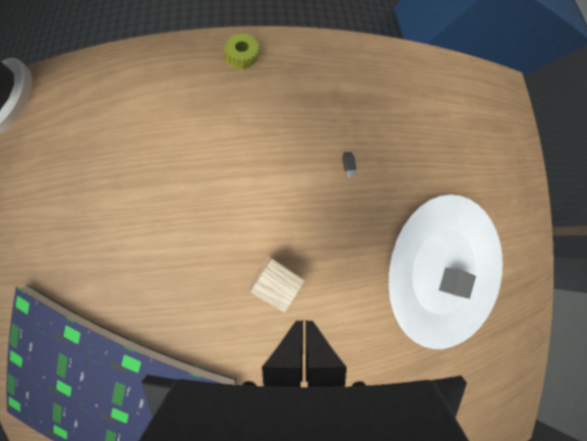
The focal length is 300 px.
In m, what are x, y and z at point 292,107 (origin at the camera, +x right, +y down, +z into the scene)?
(-0.002, -0.114, 0.294)

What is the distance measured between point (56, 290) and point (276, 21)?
1326 millimetres

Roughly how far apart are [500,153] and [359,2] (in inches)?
53.16

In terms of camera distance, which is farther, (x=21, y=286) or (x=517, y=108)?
(x=517, y=108)

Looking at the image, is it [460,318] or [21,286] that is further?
[460,318]

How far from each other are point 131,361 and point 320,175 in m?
0.254

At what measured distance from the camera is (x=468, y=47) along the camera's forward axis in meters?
1.114

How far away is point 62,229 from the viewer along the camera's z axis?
241 mm

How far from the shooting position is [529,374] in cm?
36.0

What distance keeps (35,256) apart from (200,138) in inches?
8.41

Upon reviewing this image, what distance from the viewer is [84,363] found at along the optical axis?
220 millimetres

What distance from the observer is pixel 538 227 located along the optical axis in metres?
0.369

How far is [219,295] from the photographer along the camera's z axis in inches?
10.66

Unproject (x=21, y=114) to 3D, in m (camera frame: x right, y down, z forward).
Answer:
(-0.305, -0.120, 0.231)

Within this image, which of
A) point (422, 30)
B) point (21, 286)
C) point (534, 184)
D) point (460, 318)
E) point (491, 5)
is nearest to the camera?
point (21, 286)

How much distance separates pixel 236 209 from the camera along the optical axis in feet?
0.913

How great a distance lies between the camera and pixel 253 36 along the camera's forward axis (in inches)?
11.38

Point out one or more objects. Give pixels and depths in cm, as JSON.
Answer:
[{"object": "book", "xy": [83, 380], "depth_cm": 21.8}, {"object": "plate", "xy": [424, 264], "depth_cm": 31.3}, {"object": "gear", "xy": [241, 46], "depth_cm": 27.7}, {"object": "block", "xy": [276, 284], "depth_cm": 24.9}, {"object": "plug", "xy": [349, 163], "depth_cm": 29.7}]
